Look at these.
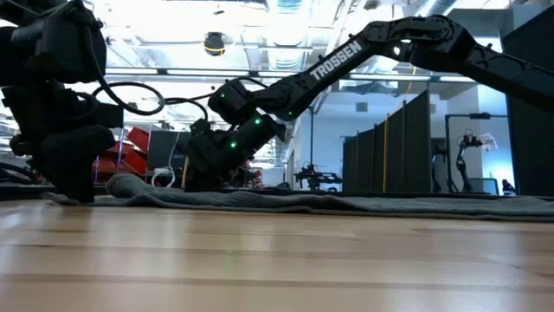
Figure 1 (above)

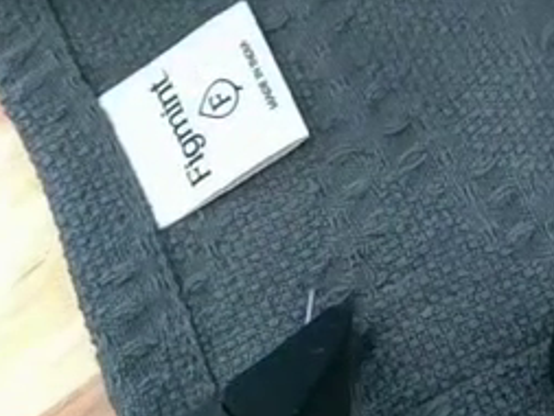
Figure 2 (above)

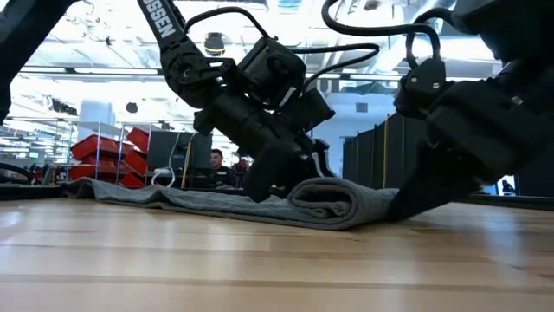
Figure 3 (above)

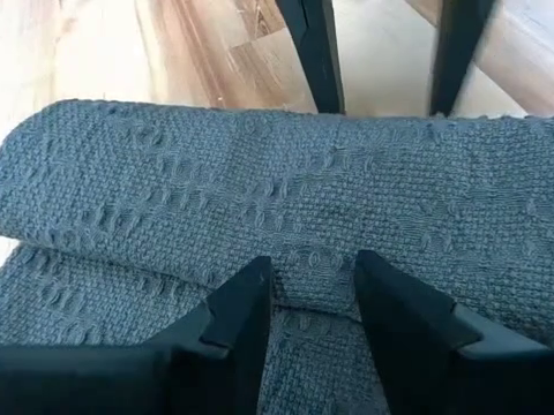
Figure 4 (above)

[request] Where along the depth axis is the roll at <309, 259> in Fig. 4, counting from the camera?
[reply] Approximately 4.0 inches
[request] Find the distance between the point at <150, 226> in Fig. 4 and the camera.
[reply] Approximately 4.5 inches
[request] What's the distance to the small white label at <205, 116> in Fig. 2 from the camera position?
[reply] Approximately 4.6 inches
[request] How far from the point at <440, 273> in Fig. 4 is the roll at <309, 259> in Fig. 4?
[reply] Approximately 1.3 inches
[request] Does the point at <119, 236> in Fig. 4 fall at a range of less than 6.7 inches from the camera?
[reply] Yes
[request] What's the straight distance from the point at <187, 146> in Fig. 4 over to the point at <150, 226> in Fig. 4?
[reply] Approximately 1.1 inches
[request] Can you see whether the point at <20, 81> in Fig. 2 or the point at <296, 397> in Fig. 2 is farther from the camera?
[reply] The point at <20, 81> in Fig. 2
